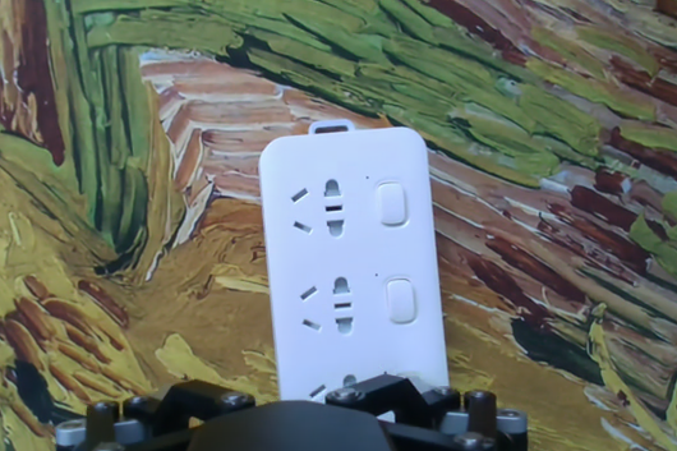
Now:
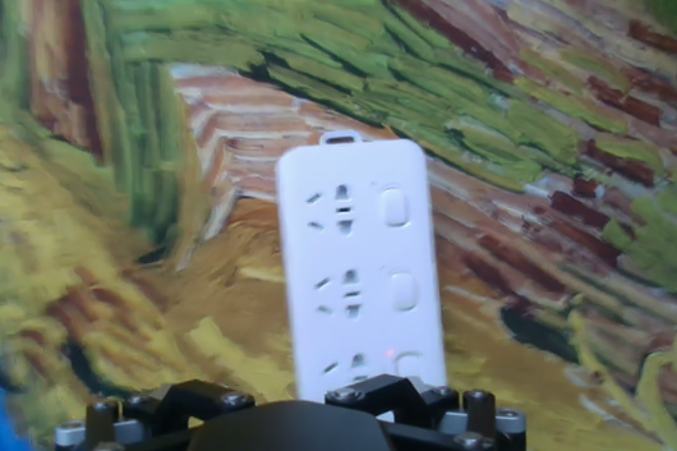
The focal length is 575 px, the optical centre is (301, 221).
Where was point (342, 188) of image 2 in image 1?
[333, 183]
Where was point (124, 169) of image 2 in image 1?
[86, 166]
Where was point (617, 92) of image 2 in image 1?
[644, 74]
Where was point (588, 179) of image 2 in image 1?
[612, 172]
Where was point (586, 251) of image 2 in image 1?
[611, 253]
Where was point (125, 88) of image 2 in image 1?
[87, 76]
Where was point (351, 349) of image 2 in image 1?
[342, 369]
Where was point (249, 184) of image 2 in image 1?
[227, 182]
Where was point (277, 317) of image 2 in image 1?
[261, 331]
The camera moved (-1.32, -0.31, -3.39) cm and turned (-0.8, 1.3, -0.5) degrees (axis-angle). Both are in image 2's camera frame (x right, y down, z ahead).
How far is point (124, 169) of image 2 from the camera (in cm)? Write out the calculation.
Same point in image 1: (86, 166)
Lens distortion: small
With the camera's turn undone = (86, 166) rotated by (0.8, -1.3, 0.5) degrees = (71, 155)
Shift in x = 71 - 124 = -53 px
Pixels from centre = 71 - 301 = -230 px
Depth = (focal length · move right - pixels from centre · move ahead) / shift = (575 · (-1.32) - (-230) · (-3.39)) / (-53) = (-759 - 779.7) / (-53) = -1538.7 / (-53) = 29.0 cm
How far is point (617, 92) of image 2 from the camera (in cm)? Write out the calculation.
Same point in image 1: (644, 74)
Lens distortion: small
With the camera's turn undone = (644, 74) rotated by (0.8, -1.3, 0.5) degrees = (629, 70)
Shift in y = 70 - 92 = -22 px
Pixels from centre = 70 - 221 = -151 px
Depth = (focal length · move down - pixels from centre · move ahead) / shift = (575 · (-0.31) - (-151) · (-3.39)) / (-22) = (-178.25 - 511.89) / (-22) = -690.14 / (-22) = 31.4 cm
